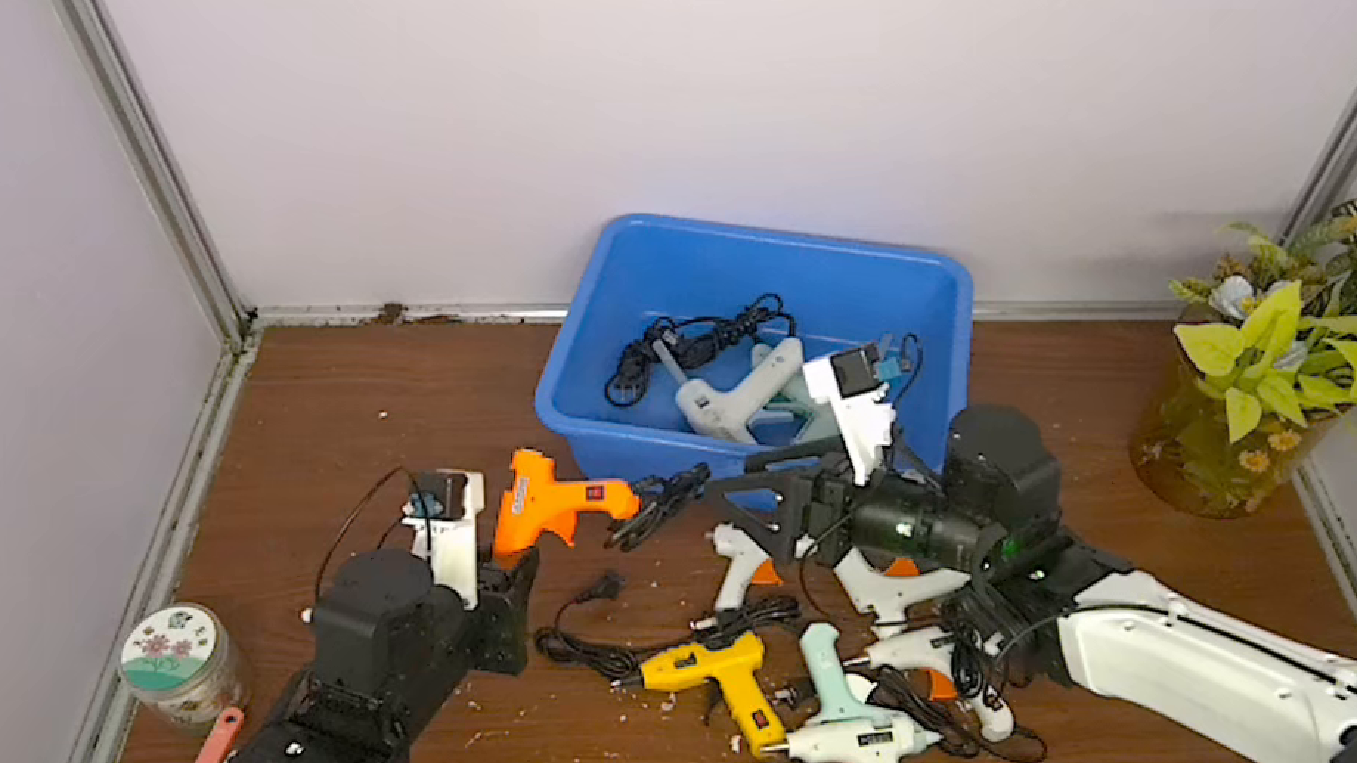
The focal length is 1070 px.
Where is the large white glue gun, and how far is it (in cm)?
(731, 412), 111.0 cm
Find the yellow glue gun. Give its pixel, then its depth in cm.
(734, 661), 94.1 cm
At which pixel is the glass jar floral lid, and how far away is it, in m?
(179, 658), 0.881 m
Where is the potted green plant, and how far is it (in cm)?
(1304, 337), 95.2 cm
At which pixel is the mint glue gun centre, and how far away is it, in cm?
(836, 698), 91.3 cm
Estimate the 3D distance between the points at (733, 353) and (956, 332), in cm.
25.3
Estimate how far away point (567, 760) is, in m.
0.911
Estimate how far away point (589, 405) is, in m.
1.148
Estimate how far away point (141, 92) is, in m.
1.045
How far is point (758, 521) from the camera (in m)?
0.731
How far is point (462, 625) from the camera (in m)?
0.711
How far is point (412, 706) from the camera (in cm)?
65.0
